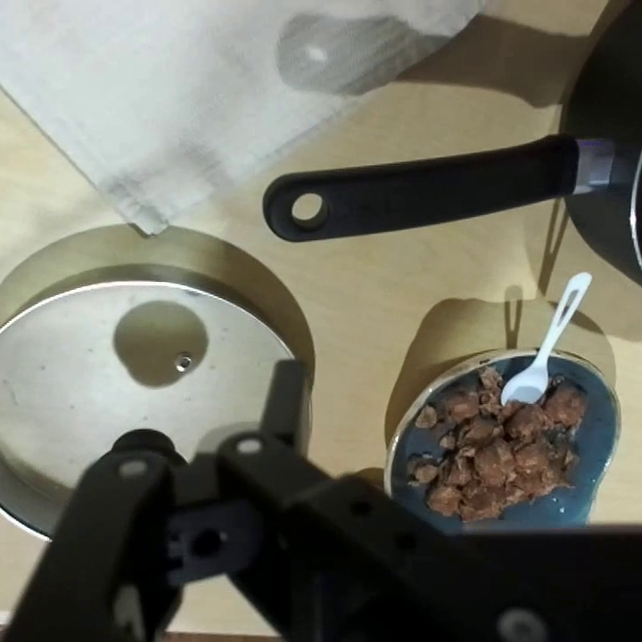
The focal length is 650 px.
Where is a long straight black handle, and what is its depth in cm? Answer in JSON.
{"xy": [439, 190], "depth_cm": 32.8}
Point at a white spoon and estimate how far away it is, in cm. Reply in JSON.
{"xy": [526, 386], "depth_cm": 45.1}
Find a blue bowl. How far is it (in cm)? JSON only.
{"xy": [562, 509], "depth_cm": 50.2}
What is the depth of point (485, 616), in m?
0.071
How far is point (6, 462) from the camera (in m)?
0.410
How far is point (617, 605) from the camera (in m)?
0.083
